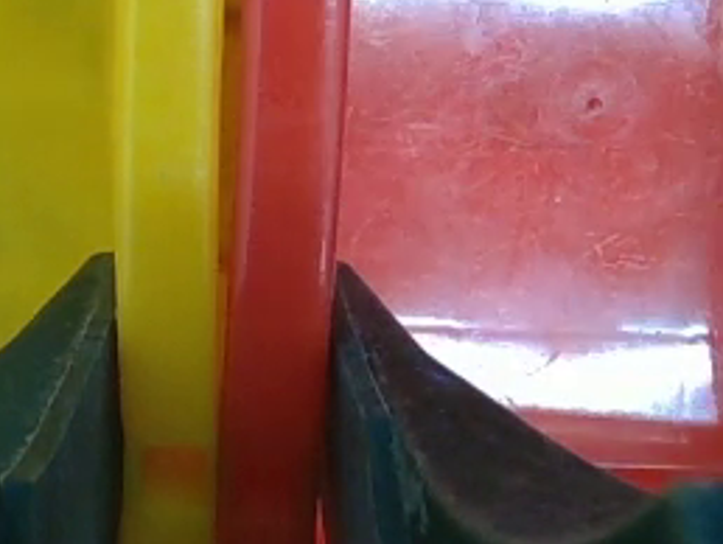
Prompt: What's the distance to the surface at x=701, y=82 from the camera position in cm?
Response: Maybe 19.1 centimeters.

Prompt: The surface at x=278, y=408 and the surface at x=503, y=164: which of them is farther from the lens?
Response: The surface at x=503, y=164.

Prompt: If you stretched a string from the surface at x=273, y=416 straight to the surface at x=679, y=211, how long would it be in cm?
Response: ~10.7 centimeters

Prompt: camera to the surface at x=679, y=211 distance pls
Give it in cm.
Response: It's roughly 19.6 centimeters from the lens.

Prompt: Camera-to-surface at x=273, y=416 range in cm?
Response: Approximately 11.4 centimeters.

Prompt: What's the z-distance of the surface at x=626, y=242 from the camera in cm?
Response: 19.6 centimeters from the camera.

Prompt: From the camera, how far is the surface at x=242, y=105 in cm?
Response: Around 10.7 centimeters.

